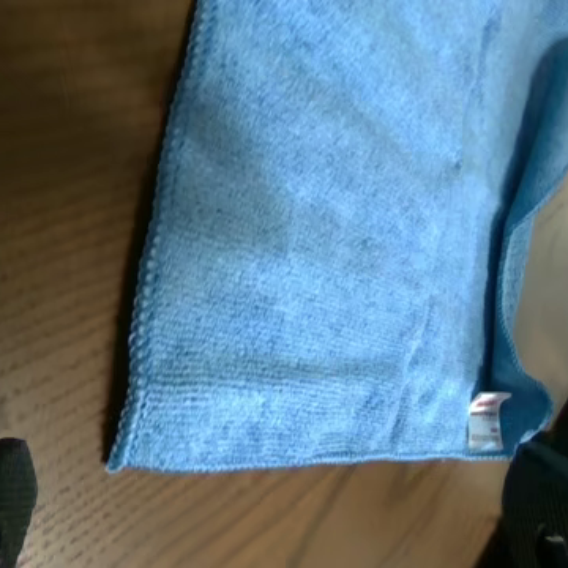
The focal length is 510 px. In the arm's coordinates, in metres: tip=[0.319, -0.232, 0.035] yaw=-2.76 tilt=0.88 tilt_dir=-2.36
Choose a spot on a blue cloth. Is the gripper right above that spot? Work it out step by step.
Blue cloth: at (371, 147)
Going straight down, the gripper lands at: (139, 410)
Offset right in the image ~ 0.101 m
Offset up in the image ~ 0.068 m
Image right, in the arm's axes = (cos(yaw), sin(yaw)) = (cos(-2.76), sin(-2.76)) = (-0.928, -0.372)
Image up, in the arm's axes = (-sin(yaw), cos(yaw)) = (0.372, -0.928)
Move = offset right * image right + offset up * image up = 0.101 * (-0.928, -0.372) + 0.068 * (0.372, -0.928) = (-0.068, -0.101) m
Goal = tip + move = (0.319, -0.232) + (-0.068, -0.101) = (0.251, -0.333) m
Distance to move = sqrt((-0.068)**2 + (-0.101)**2) = 0.122 m
Lined up (within 0.02 m)? 0.122 >= 0.02, so no
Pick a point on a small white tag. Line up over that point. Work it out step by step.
Small white tag: at (483, 412)
Going straight down, the gripper lands at: (139, 410)
Offset right in the image ~ 0.224 m
Offset up in the image ~ -0.068 m
Image right, in the arm's axes = (cos(yaw), sin(yaw)) = (cos(-2.76), sin(-2.76)) = (-0.928, -0.372)
Image up, in the arm's axes = (-sin(yaw), cos(yaw)) = (0.372, -0.928)
Move = offset right * image right + offset up * image up = 0.224 * (-0.928, -0.372) + (-0.068) * (0.372, -0.928) = (-0.233, -0.020) m
Goal = tip + move = (0.319, -0.232) + (-0.233, -0.020) = (0.086, -0.252) m
Distance to move = sqrt((-0.233)**2 + (-0.020)**2) = 0.234 m
Lined up already (within 0.02 m)? 0.234 >= 0.02, so no
